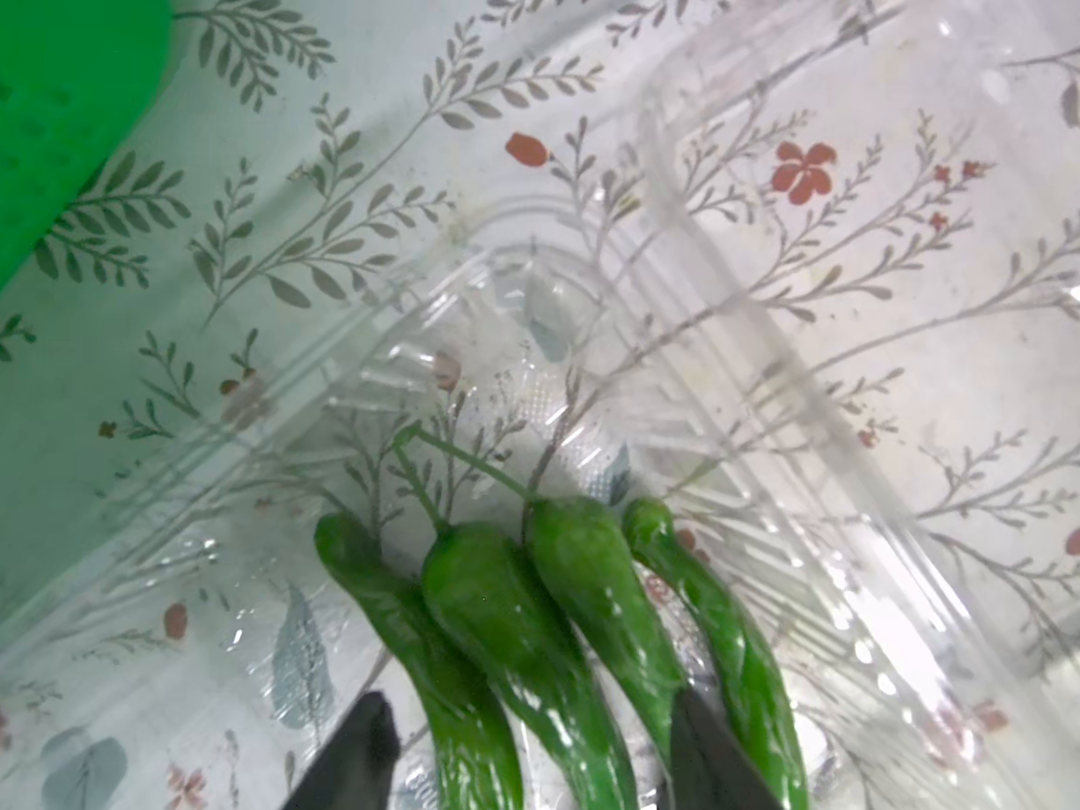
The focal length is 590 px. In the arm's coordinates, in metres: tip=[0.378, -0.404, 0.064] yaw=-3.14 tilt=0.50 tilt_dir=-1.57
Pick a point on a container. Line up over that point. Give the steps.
Container: pixel (592, 339)
Going straight down, the gripper lands at: (524, 659)
Gap right in the picture ≈ 0.016 m
Gap up in the picture ≈ 0.061 m
Picture right, in the arm's axes = (cos(yaw), sin(yaw)) = (cos(-3.14), sin(-3.14)) = (-1.000, -0.002)
Picture up, in the arm's axes = (-sin(yaw), cos(yaw)) = (0.002, -1.000)
Move = gap right * picture right + gap up * picture up = 0.016 * (-1.000, -0.002) + 0.061 * (0.002, -1.000) = (-0.016, -0.061) m
Goal = tip + move = (0.378, -0.404) + (-0.016, -0.061) = (0.362, -0.465) m
Length of the move = sqrt((-0.016)^2 + (-0.061)^2) = 0.063 m
Lined up before the move (within 0.02 m)? 0.063 >= 0.02, so no
